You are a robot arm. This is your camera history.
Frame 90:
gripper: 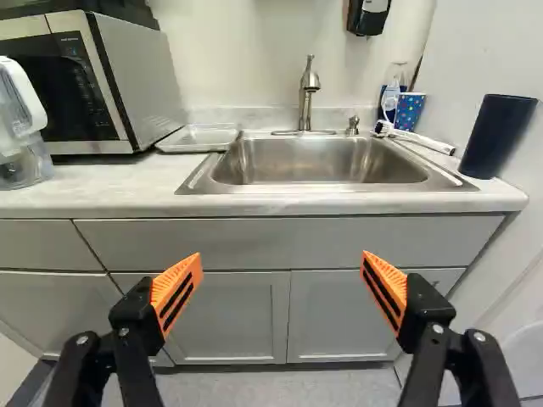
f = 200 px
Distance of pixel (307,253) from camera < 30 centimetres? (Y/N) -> N.
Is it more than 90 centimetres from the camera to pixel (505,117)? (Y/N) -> N.
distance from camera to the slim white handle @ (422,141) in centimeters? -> 65.5 centimetres.
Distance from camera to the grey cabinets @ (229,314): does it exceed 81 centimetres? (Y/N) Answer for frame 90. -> N.
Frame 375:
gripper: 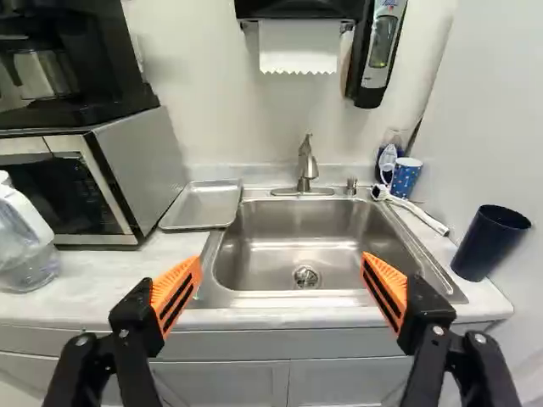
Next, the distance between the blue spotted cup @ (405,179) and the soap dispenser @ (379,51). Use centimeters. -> 41.2 centimetres.
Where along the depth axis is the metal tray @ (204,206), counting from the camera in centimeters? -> 76.7 centimetres.
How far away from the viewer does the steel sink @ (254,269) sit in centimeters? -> 77.3 centimetres.
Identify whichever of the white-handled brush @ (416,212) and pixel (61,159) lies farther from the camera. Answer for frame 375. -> The white-handled brush @ (416,212).
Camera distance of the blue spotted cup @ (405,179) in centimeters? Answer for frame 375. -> 72.4 centimetres.
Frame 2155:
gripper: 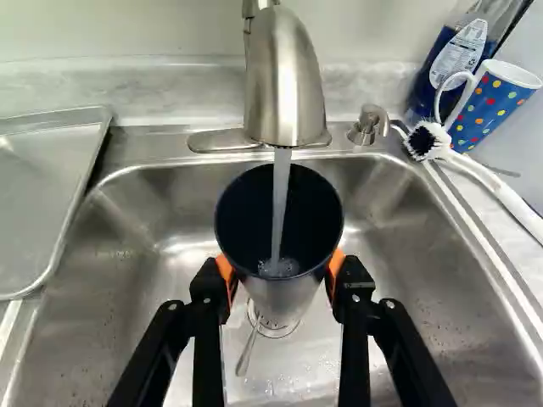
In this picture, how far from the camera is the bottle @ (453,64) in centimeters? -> 33.5 centimetres.
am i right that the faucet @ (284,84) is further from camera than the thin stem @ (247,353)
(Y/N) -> N.
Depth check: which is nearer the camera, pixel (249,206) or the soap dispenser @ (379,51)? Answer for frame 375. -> The soap dispenser @ (379,51).
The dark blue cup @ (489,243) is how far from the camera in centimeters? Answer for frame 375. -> 41.2 centimetres.
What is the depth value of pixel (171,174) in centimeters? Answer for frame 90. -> 49.1 centimetres.
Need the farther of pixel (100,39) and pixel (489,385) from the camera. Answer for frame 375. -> Pixel (100,39).
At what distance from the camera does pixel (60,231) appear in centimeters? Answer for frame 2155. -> 23.5 centimetres.
